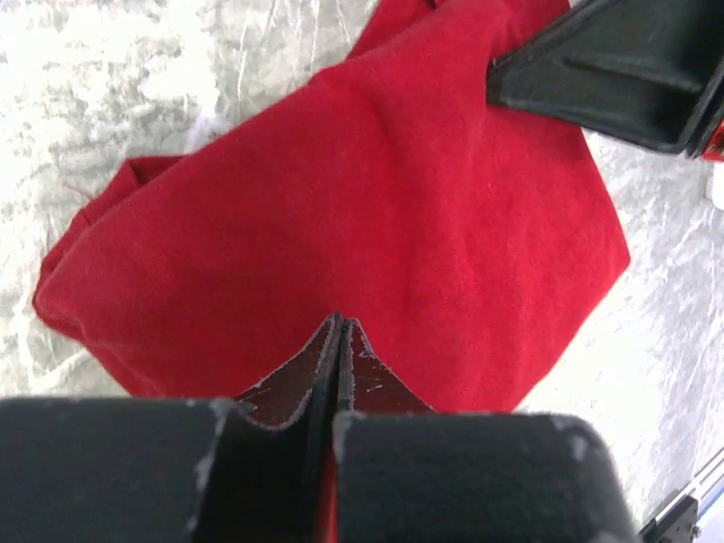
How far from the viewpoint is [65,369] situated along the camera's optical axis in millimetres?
152

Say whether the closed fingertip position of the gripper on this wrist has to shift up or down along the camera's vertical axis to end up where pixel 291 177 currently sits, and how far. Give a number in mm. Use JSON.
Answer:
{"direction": "up", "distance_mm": 52}

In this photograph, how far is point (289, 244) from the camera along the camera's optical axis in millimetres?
162

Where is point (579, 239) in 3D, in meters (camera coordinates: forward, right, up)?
(0.236, 0.118, 0.019)

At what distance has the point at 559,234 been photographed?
0.747ft

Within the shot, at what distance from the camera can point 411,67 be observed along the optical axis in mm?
167

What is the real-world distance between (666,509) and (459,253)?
0.52 m

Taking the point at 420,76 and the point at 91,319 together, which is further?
the point at 420,76

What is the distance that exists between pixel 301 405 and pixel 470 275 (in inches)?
5.39

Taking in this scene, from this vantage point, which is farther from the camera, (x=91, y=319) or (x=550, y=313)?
(x=550, y=313)

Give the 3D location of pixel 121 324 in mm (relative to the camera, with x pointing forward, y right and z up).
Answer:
(131, -71, -15)

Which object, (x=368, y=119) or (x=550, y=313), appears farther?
(x=550, y=313)

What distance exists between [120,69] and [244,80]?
0.139 feet

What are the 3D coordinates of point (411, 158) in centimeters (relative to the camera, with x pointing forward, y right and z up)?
(17.2, 2.0, 4.5)

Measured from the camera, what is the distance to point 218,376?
156 mm

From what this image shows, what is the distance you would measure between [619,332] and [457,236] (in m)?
0.25

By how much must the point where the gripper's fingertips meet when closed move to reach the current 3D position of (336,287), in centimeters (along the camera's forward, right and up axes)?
(2.6, -0.4, 1.2)

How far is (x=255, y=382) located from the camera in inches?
6.48

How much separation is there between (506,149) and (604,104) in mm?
44

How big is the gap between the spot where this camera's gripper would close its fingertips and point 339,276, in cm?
3.1

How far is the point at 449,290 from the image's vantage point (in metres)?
0.19

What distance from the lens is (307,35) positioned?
17.7cm

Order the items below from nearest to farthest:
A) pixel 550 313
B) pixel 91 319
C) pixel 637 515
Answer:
pixel 91 319 < pixel 550 313 < pixel 637 515

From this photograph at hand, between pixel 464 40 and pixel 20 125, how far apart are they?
0.16 meters

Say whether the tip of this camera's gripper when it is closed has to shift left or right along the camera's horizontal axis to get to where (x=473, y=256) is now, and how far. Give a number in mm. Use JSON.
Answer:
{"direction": "right", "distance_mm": 56}

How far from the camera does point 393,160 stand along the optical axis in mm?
172

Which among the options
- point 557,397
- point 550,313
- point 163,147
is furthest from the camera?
point 557,397
